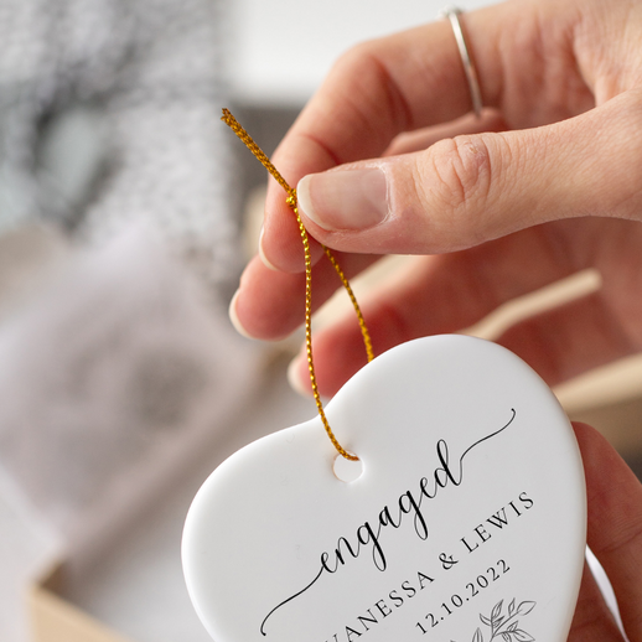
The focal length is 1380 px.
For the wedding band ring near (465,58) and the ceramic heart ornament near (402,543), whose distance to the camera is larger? the wedding band ring
